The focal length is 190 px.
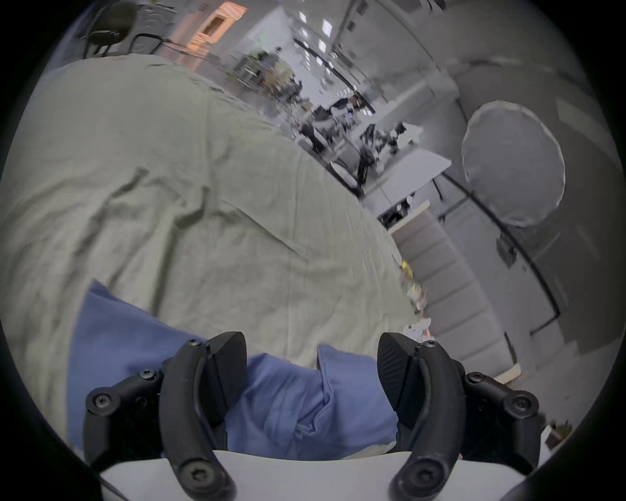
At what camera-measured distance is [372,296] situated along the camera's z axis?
1.599 ft

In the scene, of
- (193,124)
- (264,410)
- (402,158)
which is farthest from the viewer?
(402,158)

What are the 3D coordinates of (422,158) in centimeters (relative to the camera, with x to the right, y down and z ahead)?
(201.2, -171.2, 277.1)

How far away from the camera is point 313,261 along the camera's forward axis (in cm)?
36.1

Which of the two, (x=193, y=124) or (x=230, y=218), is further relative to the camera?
(x=193, y=124)

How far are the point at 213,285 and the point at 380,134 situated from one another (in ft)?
9.56

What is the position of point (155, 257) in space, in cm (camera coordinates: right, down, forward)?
(-15.9, 0.6, 14.4)

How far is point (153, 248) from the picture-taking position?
0.14 m

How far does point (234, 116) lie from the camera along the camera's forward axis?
1.575ft

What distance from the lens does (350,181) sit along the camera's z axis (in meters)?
2.65

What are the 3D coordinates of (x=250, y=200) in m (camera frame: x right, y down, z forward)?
(-0.113, -0.093, 0.316)

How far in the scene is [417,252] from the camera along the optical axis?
1044 mm

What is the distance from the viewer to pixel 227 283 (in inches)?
7.88

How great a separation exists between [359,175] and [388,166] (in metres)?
1.35

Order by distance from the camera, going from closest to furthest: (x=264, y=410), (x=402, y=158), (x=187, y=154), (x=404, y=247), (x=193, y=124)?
(x=264, y=410) → (x=187, y=154) → (x=193, y=124) → (x=404, y=247) → (x=402, y=158)

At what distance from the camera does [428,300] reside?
0.85 meters

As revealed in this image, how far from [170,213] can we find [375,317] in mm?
475

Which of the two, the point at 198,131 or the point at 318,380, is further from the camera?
the point at 198,131

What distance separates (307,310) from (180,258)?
193 millimetres

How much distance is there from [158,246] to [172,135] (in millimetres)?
245

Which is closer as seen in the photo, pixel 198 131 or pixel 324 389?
pixel 324 389

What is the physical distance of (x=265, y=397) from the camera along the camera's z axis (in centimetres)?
15.0

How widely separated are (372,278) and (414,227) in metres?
0.82
